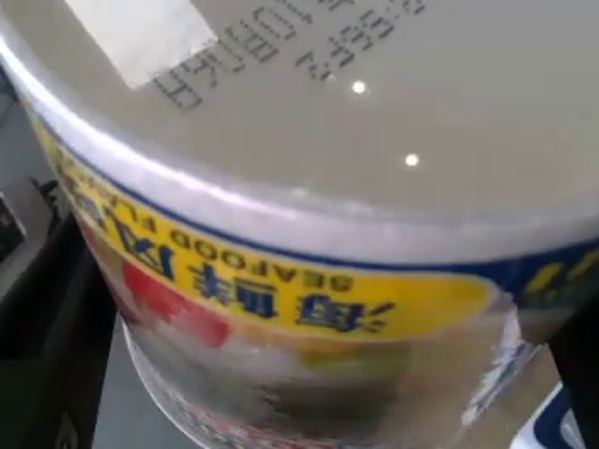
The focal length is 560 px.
Q: Depth to the spot at pixel (507, 409), please. Answer in a sentence.
A: I'd estimate 42.6 cm.
Q: So which is further, the spot at pixel (16, 313) or the spot at pixel (502, 419)? Answer in a sentence.
A: The spot at pixel (502, 419) is the farther one.
Q: How far is the spot at pixel (2, 342) away from the spot at pixel (16, 313)? Tell me briefly.
A: About 0.6 cm.
Q: From the camera, how far is the spot at pixel (2, 342)? Answer in a sentence.
A: I'd say 8.1 cm.
Q: Tell me the distance between the spot at pixel (502, 419) and the spot at pixel (507, 409). Tell me briefly.
A: roughly 0.9 cm
